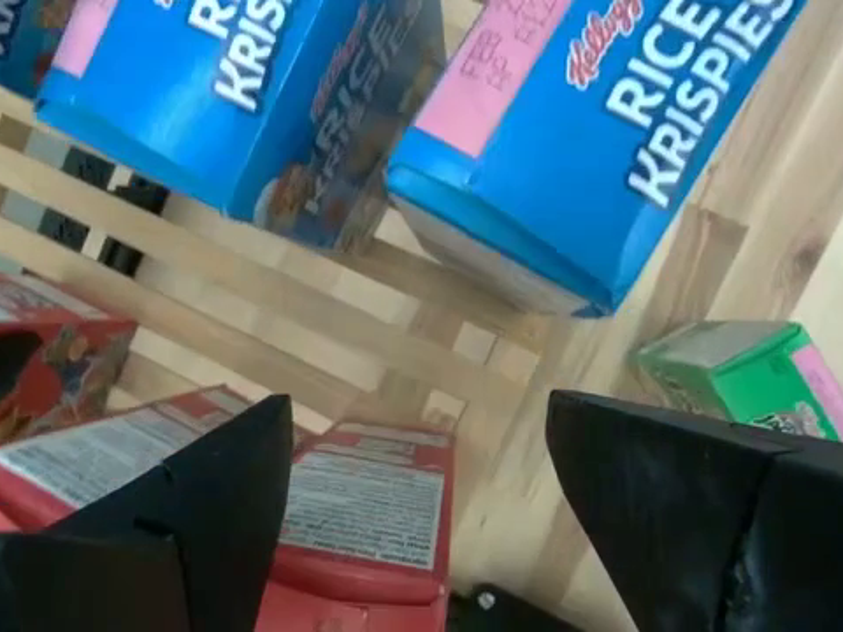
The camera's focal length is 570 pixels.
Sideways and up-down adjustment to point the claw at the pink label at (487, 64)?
8 millimeters right, 63 millimeters up

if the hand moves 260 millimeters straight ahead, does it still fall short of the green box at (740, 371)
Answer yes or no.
no

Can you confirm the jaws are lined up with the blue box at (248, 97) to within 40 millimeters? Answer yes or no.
no

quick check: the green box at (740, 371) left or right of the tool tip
right

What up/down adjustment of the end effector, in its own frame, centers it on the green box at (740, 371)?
48 millimeters down

